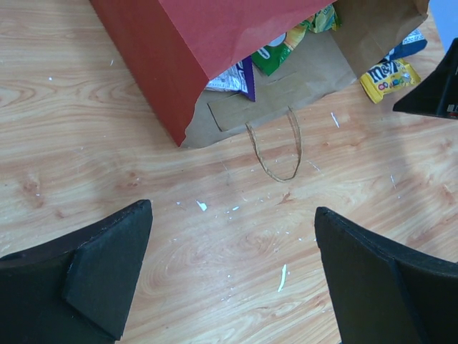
### how far the paper bag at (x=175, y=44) from gripper fingers
A rough figure will do.
Approx. 5 inches.

